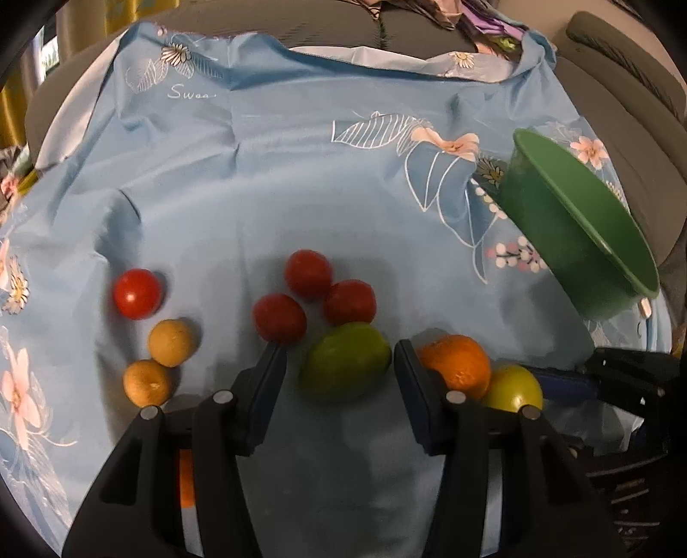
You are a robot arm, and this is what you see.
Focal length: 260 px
[request] Splitting the image with a vertical line between the green fruit @ [349, 359] and the large orange @ [463, 365], is the green fruit @ [349, 359] in the left or right part?
[reply] left
[request] From the viewpoint of someone facing the lens, which side is the red tomato @ [349, 301] on when compared to the large orange @ [463, 365], right or left?
[reply] right
[request] Which half of the photo should I crop off to keep the part of the blue flowered cloth @ [220, 157], left or right?
[reply] right
